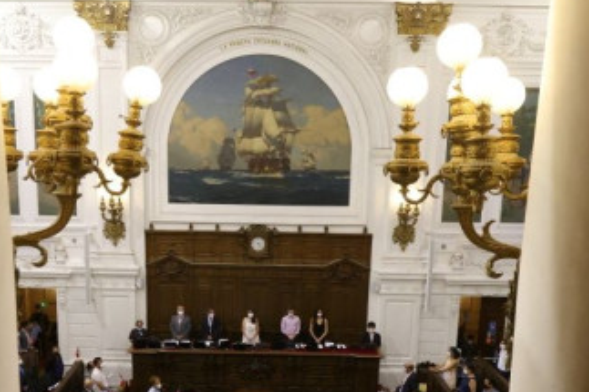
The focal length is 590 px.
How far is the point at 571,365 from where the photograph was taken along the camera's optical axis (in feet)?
7.43

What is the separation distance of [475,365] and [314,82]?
613 centimetres

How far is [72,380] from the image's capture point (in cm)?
869

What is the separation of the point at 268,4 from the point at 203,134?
272 cm

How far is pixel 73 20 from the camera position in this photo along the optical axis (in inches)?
104

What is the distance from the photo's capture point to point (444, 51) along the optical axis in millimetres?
3048

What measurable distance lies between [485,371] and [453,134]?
7.40 metres

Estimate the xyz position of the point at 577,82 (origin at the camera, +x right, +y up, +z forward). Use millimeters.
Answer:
(1053, 407, 2369)

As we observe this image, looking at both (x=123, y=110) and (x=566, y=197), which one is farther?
(x=123, y=110)

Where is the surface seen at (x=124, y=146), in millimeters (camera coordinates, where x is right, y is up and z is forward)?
(-863, 237, 2993)

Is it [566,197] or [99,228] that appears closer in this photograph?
[566,197]

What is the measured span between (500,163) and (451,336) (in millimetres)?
9899

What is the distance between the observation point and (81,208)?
1176cm

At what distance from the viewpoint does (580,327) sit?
2.24 meters

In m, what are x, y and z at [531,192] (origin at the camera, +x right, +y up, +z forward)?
(1.00, 0.00, 2.60)

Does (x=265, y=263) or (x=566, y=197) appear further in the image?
(x=265, y=263)

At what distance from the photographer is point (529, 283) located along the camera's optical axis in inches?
101

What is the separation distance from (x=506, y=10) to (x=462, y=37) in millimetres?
10022

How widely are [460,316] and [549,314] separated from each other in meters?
11.2

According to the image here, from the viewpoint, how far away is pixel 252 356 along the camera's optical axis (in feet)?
35.1

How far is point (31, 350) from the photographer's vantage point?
957 centimetres
